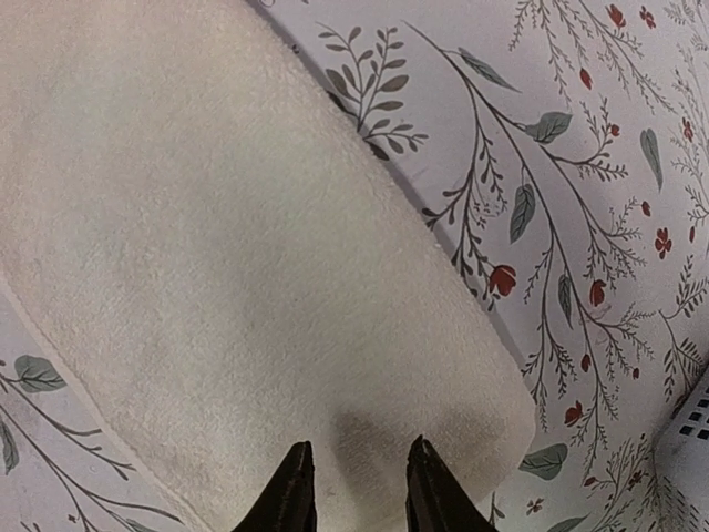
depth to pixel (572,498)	147mm
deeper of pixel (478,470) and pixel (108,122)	Pixel (478,470)
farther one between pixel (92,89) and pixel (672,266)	Pixel (672,266)
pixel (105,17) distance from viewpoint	95mm
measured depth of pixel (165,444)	103mm
